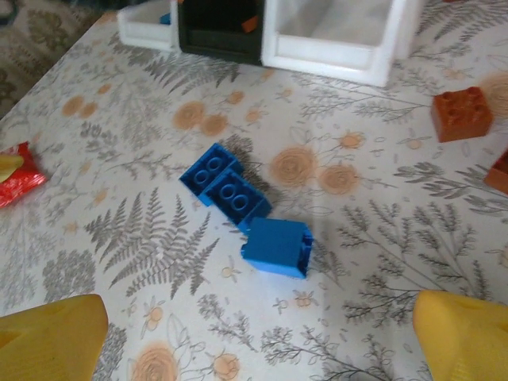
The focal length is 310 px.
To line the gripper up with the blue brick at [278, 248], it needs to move 1.4 centimeters right.
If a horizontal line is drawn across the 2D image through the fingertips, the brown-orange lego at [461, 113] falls above it.
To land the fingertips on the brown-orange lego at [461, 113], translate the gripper 14.7 centimeters right, 2.9 centimeters up and 15.1 centimeters forward.
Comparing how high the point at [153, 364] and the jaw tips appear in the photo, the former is lower.
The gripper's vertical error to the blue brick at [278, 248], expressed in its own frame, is 5.0 centimeters down.
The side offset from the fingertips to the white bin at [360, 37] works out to 10.7 centimeters right.
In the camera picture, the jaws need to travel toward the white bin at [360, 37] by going up.
